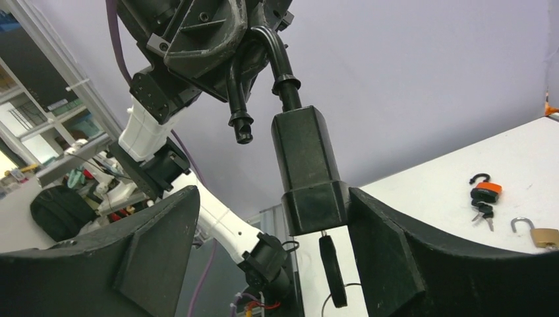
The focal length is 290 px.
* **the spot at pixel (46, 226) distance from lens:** 216.4 cm
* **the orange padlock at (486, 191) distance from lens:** 57.8 cm
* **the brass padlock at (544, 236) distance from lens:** 47.7 cm
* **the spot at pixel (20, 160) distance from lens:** 240.1 cm
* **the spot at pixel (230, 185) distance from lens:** 82.3 cm
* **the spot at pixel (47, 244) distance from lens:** 219.3 cm
